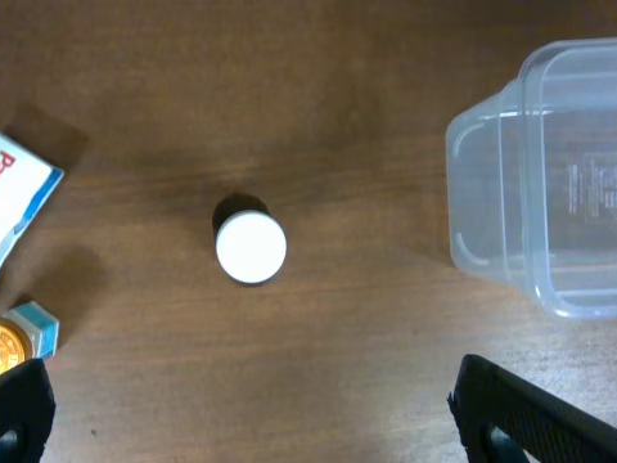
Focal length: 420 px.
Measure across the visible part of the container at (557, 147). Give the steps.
True size: about 13.0 cm
Edge pixels: (556, 43), (556, 314)
Apparent size = 314 - 43 = 271 px
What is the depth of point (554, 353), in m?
0.303
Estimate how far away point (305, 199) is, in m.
0.291
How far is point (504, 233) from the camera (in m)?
0.225
